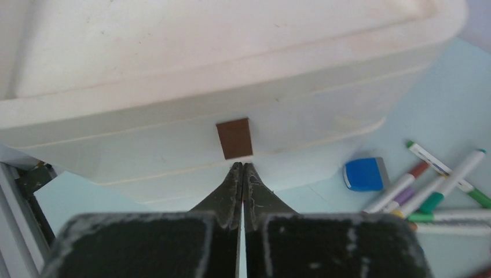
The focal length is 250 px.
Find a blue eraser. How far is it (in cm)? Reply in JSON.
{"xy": [365, 171], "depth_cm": 33.1}
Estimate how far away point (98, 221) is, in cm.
3.5
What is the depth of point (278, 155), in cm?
22.3
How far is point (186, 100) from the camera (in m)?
0.127
